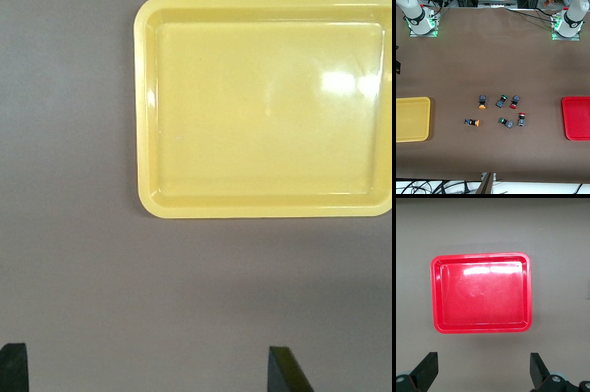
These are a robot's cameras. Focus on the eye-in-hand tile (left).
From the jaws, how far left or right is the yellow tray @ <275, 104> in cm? right: 13.7
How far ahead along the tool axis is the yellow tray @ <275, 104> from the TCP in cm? 37.6
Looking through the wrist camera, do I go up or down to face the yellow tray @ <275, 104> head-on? up
